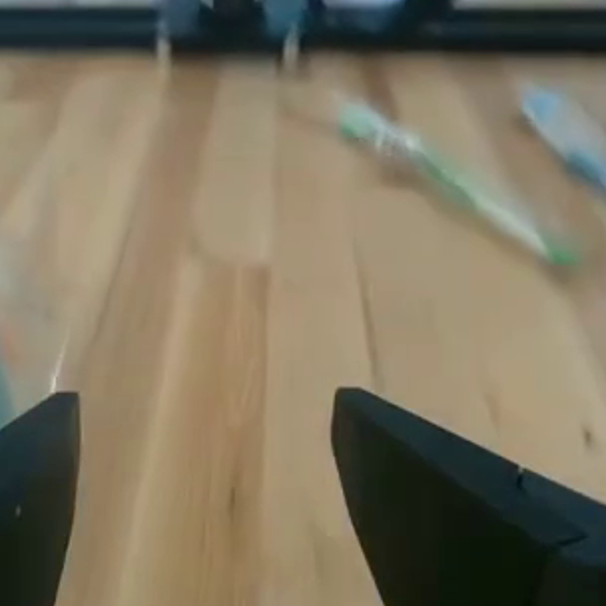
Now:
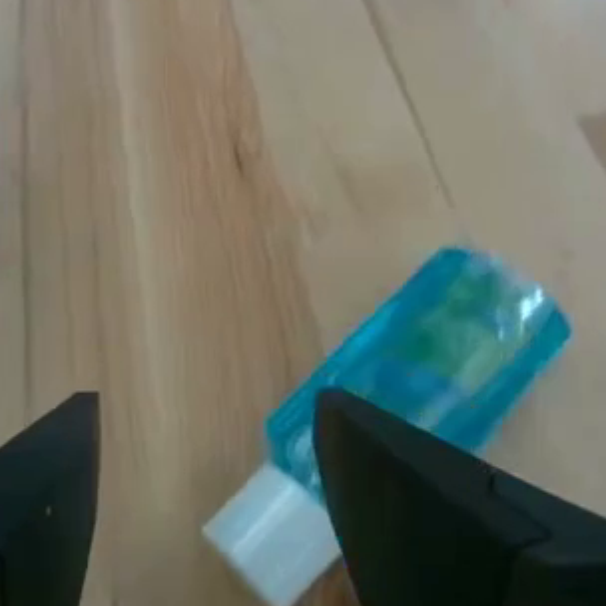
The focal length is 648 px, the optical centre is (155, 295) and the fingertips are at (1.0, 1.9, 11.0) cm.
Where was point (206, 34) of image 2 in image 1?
[239, 380]
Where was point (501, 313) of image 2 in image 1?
out of view
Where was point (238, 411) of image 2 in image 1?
out of view
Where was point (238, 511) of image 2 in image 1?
out of view
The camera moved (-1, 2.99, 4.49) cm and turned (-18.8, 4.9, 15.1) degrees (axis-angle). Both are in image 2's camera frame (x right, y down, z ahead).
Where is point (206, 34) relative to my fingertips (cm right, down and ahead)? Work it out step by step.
Match in image 1: (239, 380)
Lens distortion: small
With the camera's turn undone = (239, 380) rotated by (18.8, -4.9, -15.1) degrees = (175, 150)
Disparity in y = 150 - 34 = 116 px
Pixels from centre = 150 - 295 = -145 px
Depth = (focal length * move down - pixels from centre * move ahead) / disparity = (648 * 2.99 - (-145) * 4.49) / 116 = (1937.52 - (-651.05)) / 116 = 2588.57 / 116 = 22.3 cm
Right of the camera = (x - centre x) * depth / focal length = (206 - 155) * 22.3 / 648 = 1.8 cm
Down from the camera = (y - centre y) * depth / focal length = (34 - 295) * 22.3 / 648 = -9.0 cm
From the fingertips = (right, down, depth) - fingertips = (1.8, -9.0, 22.3) - (1.0, 1.9, 11.0) = (0.8, -10.9, 11.3) cm
If I closed now, would that point be between the fingertips? no
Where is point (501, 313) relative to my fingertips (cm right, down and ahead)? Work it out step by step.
Match in image 1: out of view, so can't triangulate
Estimated depth ~ 13.8 cm
Right of the camera = (x - centre x) * depth / focal length = (501 - 155) * 13.8 / 648 = 7.4 cm
Down from the camera = (y - centre y) * depth / focal length = (313 - 295) * 13.8 / 648 = 0.4 cm
From the fingertips = (right, down, depth) - fingertips = (7.4, 0.4, 13.8) - (1.0, 1.9, 11.0) = (6.4, -1.5, 2.8) cm
If I closed now, would that point be between the fingertips? no
